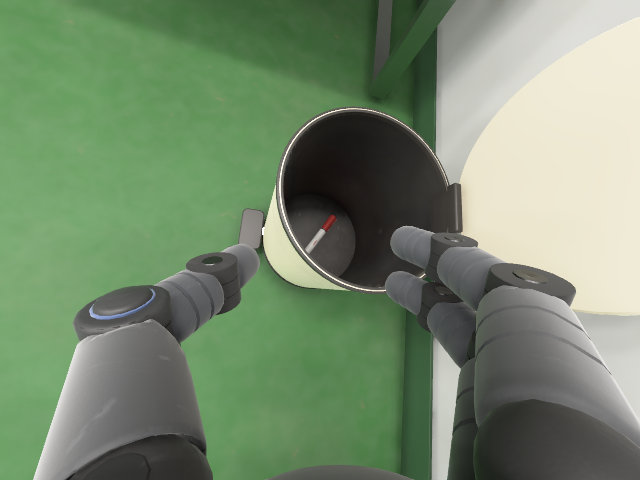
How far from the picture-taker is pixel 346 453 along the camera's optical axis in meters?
0.571

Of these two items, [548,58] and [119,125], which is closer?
[548,58]

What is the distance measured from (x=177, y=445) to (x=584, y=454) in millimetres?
67

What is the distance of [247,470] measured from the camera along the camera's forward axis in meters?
0.511

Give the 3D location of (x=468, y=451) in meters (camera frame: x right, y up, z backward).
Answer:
(0.039, -0.055, -0.063)

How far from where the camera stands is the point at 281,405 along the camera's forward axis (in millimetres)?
550

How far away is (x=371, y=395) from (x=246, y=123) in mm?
774

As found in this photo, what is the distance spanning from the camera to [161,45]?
0.613m

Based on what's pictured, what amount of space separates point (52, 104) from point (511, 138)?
2.815 feet

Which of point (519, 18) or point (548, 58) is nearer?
point (548, 58)

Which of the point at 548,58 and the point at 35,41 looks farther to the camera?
the point at 35,41

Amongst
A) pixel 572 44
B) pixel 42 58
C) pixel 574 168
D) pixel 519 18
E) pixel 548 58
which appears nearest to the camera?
pixel 574 168

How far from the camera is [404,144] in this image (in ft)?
1.199

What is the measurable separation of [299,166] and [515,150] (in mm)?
300

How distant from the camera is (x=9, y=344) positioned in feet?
1.452

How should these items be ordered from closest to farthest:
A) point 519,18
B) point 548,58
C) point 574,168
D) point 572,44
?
1. point 574,168
2. point 572,44
3. point 548,58
4. point 519,18

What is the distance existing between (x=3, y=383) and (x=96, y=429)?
68.7 cm

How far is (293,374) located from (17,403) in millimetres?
499

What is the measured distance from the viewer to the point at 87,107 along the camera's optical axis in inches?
21.39

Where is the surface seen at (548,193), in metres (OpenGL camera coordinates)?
(0.223, 0.045, -0.236)

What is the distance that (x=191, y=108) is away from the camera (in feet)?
1.992

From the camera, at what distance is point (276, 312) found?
58.1 cm

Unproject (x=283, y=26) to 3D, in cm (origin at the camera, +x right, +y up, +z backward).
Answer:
(-10.9, 64.1, -72.5)
